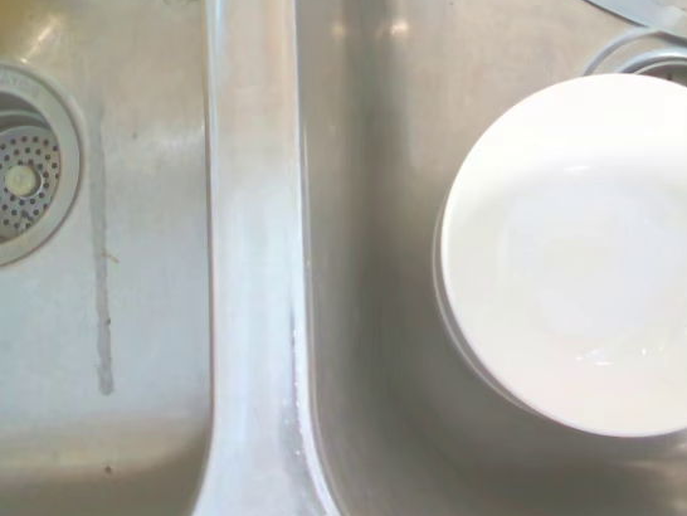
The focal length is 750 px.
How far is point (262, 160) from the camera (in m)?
0.234
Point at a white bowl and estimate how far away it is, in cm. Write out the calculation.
Position in the image: (622, 242)
Opposite edges: (566, 424), (678, 86)
Size in pixels = √((678 − 566)² + (424 − 86)²) = 356 px
Physical size ≈ 15.6 cm
Distance from the camera = focal length × physical size / size in pixels = 750 × 15.6 / 356 = 32.9 cm
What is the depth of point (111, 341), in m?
0.432
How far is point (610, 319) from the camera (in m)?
0.352
